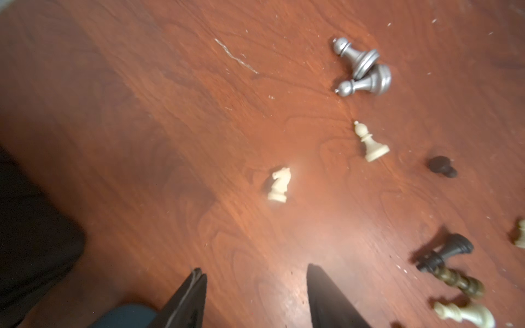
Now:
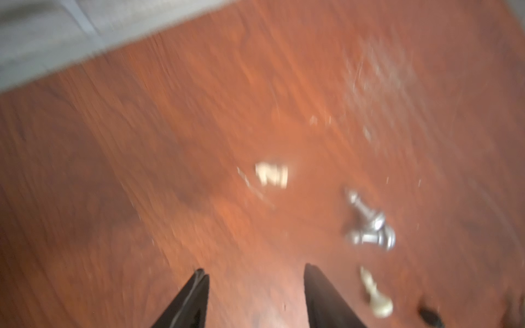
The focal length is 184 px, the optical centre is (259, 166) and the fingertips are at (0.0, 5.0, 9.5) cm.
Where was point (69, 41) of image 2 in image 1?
out of view
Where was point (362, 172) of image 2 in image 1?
[356, 21]
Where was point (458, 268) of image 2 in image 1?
[483, 117]
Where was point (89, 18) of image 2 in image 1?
out of view
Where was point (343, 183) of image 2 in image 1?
[332, 37]
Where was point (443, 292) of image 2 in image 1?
[460, 143]
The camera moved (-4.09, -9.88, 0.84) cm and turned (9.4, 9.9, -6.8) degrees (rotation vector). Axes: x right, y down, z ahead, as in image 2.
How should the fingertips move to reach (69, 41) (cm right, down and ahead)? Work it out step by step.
In image 1: out of view, so can't triangulate
Estimated depth: about 18.3 cm
Right of the camera: about -19.0 cm
Down from the camera: about -11.8 cm
From the fingertips = (right, down, depth) - fingertips = (-19.0, -11.8, 18.3) - (0.0, 5.0, 9.5) = (-19.0, -16.8, 8.8) cm
Between the fingers? no
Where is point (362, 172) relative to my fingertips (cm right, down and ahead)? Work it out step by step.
In image 1: (356, 21)
Lens distortion: small, but non-square pixels can throw off triangulation
Estimated depth: about 20.9 cm
Right of the camera: about 11.7 cm
Down from the camera: about 0.5 cm
From the fingertips = (right, down, depth) - fingertips = (11.7, 0.5, 20.9) - (0.0, 5.0, 9.5) = (11.7, -4.5, 11.4) cm
Between the fingers? no
